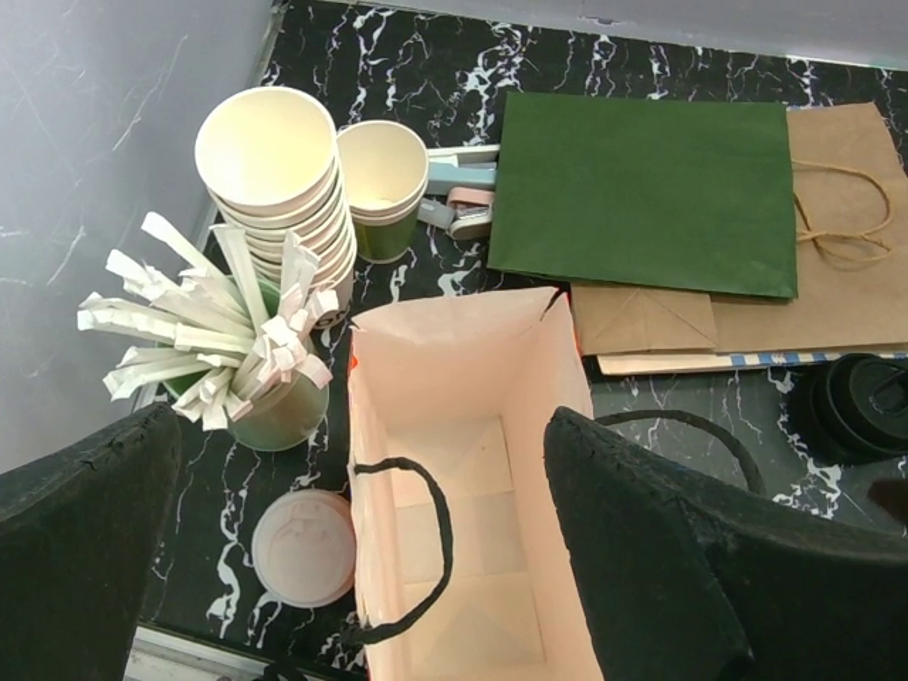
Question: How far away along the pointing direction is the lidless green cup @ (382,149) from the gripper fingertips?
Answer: About 37.2 centimetres along the axis.

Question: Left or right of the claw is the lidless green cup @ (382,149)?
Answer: Going by the photo, right.

